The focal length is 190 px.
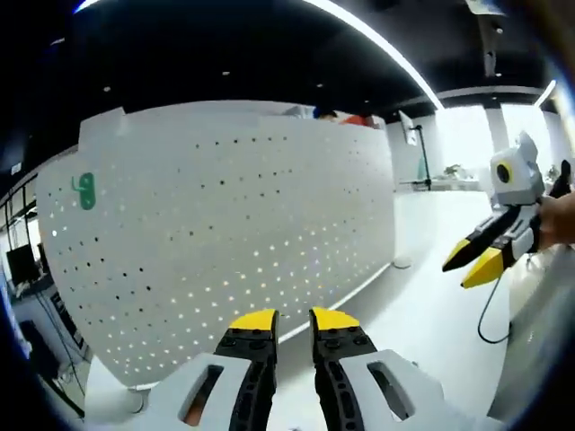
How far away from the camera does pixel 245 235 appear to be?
246 mm

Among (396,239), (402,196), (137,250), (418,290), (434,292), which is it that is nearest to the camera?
(137,250)

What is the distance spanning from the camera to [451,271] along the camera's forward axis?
34.4cm

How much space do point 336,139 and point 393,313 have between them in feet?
1.141

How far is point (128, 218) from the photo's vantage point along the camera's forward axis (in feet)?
0.526

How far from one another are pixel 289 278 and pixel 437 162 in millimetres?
5467

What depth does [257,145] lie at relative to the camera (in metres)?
0.243

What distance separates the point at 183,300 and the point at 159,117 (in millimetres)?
232

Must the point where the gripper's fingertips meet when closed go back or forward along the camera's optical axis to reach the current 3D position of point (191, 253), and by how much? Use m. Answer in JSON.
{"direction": "forward", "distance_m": 0.083}

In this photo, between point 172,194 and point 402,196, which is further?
point 402,196

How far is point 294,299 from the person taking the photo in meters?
0.299

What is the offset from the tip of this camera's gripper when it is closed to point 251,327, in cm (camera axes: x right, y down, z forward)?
(-1.7, 0.1, -4.4)

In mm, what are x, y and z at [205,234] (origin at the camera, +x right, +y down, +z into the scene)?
(-104, 18, 216)

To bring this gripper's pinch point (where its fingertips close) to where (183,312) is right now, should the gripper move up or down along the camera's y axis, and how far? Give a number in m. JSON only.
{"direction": "down", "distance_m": 0.070}

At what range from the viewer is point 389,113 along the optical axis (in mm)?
4079

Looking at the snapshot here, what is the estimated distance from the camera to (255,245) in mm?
254

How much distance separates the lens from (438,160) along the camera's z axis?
3.738 m

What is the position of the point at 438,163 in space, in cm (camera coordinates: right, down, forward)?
(390.1, -148.5, 375.2)

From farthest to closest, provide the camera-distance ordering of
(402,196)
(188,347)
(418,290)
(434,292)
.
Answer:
(402,196)
(418,290)
(434,292)
(188,347)

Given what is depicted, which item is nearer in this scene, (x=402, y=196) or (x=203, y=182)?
(x=203, y=182)

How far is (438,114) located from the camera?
11.122ft

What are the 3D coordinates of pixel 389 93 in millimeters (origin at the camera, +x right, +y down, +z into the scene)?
(2220, -2845, 3175)

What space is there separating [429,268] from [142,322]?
0.607 meters

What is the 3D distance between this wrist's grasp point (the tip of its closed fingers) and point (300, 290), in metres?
0.193

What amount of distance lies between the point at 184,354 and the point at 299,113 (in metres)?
3.029

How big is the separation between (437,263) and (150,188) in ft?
2.072

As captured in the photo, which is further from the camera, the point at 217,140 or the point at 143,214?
the point at 217,140
